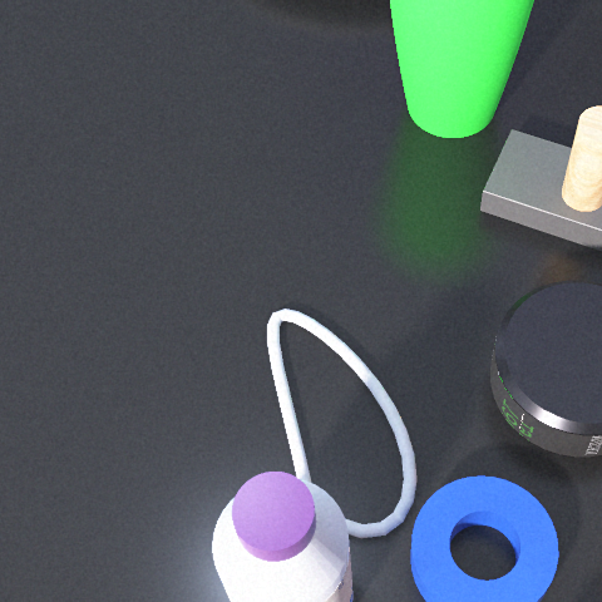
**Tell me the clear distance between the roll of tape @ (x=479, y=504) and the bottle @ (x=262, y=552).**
1 inch

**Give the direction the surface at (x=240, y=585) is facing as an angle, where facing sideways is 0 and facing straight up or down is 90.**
31 deg

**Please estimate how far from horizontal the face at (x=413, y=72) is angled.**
82 deg

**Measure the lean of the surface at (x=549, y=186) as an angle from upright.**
90 deg

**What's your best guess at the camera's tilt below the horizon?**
58 deg

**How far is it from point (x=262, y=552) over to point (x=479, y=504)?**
5 inches

